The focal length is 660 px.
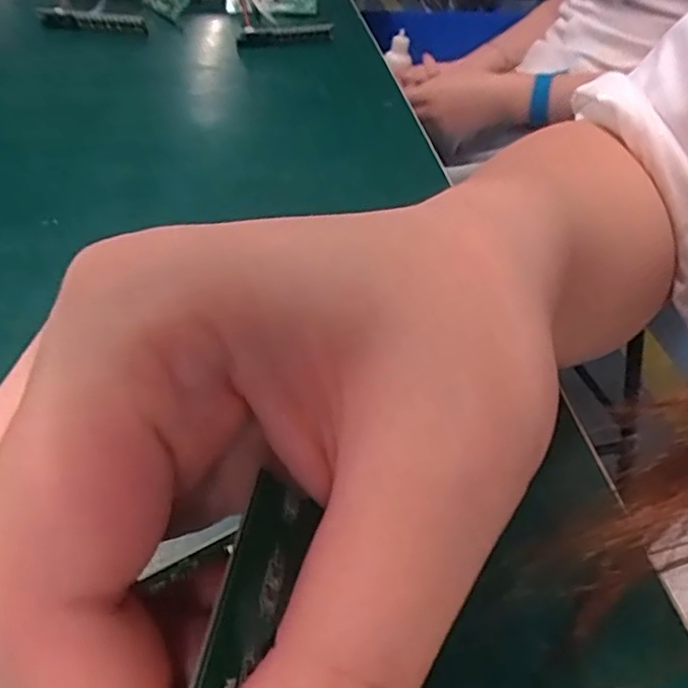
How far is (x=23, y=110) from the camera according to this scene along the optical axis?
39.3 centimetres

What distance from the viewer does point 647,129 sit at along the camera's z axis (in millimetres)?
250

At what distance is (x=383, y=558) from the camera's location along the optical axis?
0.264 ft

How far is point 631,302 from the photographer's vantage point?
26.5 cm

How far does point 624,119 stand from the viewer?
0.839 feet

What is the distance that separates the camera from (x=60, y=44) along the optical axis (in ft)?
1.71

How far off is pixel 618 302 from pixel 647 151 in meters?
0.06

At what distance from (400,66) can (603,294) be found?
0.65 metres

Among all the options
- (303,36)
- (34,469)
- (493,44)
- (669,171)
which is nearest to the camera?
(34,469)

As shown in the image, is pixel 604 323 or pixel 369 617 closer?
pixel 369 617

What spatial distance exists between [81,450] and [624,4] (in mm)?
794

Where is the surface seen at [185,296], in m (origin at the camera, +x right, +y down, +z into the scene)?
(-0.019, -0.006, 0.081)

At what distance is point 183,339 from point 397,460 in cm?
3.0

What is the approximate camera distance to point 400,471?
8.3 centimetres

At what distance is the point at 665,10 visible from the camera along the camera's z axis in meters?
0.68

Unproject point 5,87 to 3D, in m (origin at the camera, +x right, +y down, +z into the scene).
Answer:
(-0.209, -0.159, 0.416)

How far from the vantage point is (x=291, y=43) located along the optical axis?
56.2cm

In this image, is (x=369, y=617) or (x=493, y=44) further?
(x=493, y=44)

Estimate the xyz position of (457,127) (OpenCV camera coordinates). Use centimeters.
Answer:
(12.9, -24.7, 75.7)

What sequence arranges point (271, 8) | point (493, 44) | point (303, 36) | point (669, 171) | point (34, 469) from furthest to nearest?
1. point (493, 44)
2. point (271, 8)
3. point (303, 36)
4. point (669, 171)
5. point (34, 469)

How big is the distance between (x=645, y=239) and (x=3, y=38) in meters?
0.48

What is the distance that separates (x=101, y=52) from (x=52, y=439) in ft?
1.71

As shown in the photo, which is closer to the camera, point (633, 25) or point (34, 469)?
point (34, 469)
